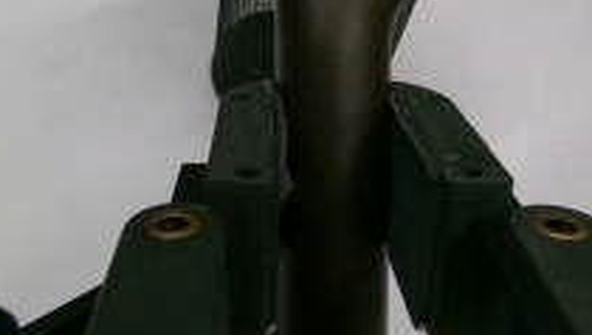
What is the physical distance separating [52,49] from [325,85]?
0.239 meters

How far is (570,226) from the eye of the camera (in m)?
0.074

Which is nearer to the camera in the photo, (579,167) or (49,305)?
(49,305)

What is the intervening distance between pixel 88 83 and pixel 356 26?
0.222 m

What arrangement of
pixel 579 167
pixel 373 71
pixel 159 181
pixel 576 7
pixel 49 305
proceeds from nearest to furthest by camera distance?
pixel 373 71 → pixel 49 305 → pixel 159 181 → pixel 579 167 → pixel 576 7

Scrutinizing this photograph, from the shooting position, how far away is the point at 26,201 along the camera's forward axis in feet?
0.812

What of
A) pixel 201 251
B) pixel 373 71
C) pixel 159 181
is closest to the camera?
pixel 201 251

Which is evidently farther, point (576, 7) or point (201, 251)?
point (576, 7)

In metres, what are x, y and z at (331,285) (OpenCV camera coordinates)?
(0.005, 0.018, 0.093)

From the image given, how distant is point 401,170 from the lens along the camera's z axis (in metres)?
0.091

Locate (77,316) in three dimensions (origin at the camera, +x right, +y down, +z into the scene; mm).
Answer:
(-25, 17, 71)

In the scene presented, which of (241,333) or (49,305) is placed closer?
(241,333)

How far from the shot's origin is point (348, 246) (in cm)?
9.4

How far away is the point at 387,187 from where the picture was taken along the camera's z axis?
0.096 metres

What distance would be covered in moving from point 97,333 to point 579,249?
5.2 cm

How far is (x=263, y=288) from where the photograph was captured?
78 millimetres

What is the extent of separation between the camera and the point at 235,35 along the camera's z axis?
25.0 centimetres

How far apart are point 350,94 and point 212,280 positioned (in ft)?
0.129

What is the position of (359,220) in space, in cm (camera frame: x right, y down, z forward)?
(1.0, 0.8, 9.5)

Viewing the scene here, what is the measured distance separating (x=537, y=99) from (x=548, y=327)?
0.929 ft

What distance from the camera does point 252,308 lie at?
0.079 meters

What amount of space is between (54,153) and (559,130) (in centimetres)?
24.4

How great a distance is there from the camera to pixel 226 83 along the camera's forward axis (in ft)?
0.912
